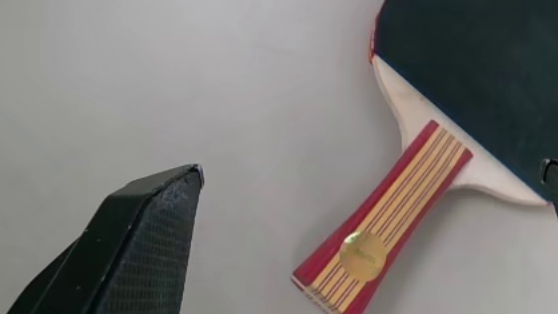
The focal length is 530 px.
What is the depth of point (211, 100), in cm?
25.0
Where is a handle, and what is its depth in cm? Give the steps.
Location: (383, 222)
Endpoints: (318, 305), (460, 145)
Apparent size = √((460 - 318)² + (305 - 145)²) = 214 px
Real size ≈ 10.0 cm
Distance = focal length · real size / apparent size = 530 · 10.0 / 214 = 24.8 cm
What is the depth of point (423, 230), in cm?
25.0
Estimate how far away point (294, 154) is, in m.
0.25
